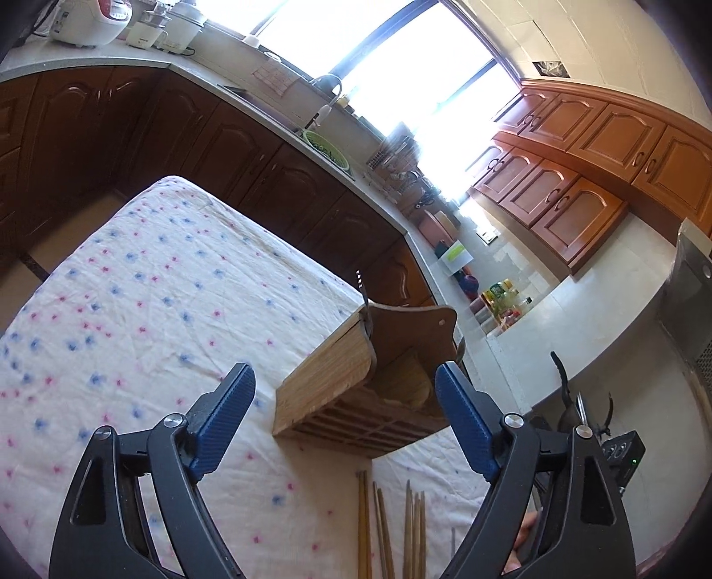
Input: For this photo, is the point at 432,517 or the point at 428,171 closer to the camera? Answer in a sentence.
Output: Checking the point at 432,517 against the point at 428,171, the one with less depth is the point at 432,517.
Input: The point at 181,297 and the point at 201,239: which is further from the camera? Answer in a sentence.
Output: Between the point at 181,297 and the point at 201,239, the object deeper in the scene is the point at 201,239.
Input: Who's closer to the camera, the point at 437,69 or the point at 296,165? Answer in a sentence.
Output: The nearer to the camera, of the point at 437,69 and the point at 296,165, is the point at 296,165.
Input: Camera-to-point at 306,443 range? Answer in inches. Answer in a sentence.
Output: From where the picture was taken, the point at 306,443 is about 10.0 inches away.
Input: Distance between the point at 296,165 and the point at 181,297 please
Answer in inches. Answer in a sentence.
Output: The point at 181,297 lies at a distance from the point at 296,165 of about 39.6 inches.
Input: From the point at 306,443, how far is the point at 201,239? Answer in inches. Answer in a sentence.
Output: From the point at 306,443 to the point at 201,239 it is 11.5 inches.
